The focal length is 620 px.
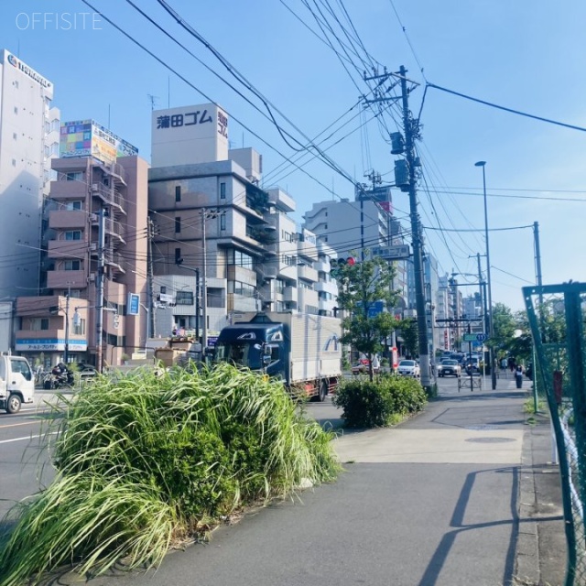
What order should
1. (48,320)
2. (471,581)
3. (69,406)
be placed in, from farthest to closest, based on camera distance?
1. (48,320)
2. (69,406)
3. (471,581)

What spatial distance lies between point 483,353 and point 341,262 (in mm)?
31040

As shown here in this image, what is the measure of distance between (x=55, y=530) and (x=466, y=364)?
54.9 meters

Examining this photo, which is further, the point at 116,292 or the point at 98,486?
the point at 116,292

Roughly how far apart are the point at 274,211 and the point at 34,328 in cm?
2960

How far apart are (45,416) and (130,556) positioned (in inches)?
74.0

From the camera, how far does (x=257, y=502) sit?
707 centimetres

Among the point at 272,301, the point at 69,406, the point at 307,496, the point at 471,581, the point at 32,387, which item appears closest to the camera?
the point at 471,581

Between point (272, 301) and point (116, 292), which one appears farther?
point (272, 301)

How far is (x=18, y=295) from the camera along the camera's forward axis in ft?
192

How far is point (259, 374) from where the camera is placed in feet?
25.3

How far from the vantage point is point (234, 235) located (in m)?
61.3

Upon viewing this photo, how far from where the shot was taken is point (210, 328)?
59.4 meters

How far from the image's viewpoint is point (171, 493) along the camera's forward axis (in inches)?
231

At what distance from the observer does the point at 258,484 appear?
22.5 feet

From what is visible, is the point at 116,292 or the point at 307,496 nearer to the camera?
the point at 307,496

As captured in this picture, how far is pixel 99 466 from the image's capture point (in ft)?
18.9

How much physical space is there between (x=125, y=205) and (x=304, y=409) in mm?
53462

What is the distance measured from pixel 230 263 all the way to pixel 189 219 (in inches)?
237

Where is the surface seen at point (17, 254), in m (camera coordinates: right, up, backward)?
(-26.48, 3.75, -59.44)

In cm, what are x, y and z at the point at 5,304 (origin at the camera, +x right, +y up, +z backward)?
(-2469, -98, -5294)

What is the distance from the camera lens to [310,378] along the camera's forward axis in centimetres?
2486

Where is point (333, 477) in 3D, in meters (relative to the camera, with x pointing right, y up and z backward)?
(0.56, -2.52, -8.44)
